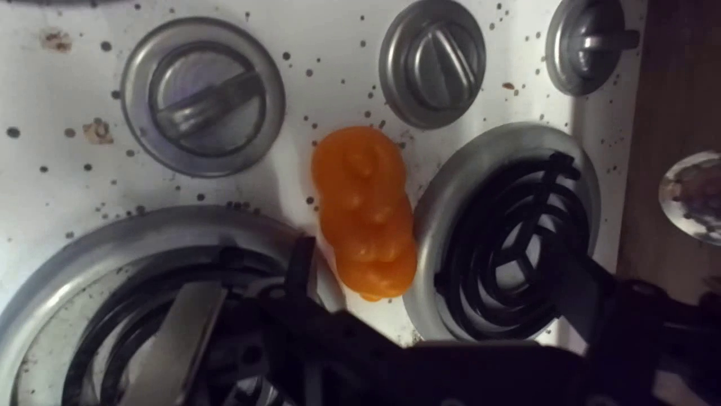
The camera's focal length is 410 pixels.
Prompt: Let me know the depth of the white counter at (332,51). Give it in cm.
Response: 16.4 centimetres

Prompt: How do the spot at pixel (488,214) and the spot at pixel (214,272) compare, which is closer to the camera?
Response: The spot at pixel (214,272)

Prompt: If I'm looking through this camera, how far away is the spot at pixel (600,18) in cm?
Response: 21.4 centimetres

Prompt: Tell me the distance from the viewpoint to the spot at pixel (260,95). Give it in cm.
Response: 15.2 centimetres

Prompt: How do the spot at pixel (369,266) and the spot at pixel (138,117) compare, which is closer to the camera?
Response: The spot at pixel (138,117)

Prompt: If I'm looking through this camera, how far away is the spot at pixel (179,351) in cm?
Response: 8.6 centimetres

